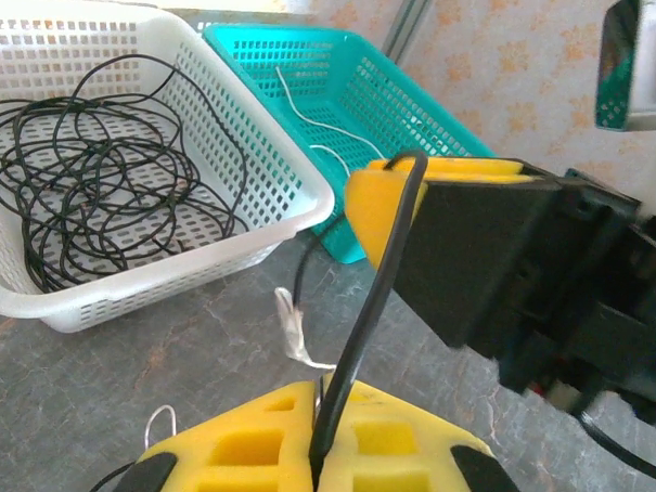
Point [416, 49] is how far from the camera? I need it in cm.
Depth: 77.6 centimeters.

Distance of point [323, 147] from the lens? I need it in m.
Estimated at 0.582 meters.

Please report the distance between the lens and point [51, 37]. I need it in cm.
That's 43.1 centimeters.

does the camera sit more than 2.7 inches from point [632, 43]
Yes.

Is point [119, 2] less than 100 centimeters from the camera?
Yes.

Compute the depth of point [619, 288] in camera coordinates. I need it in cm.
Looks like 12.1 centimeters.

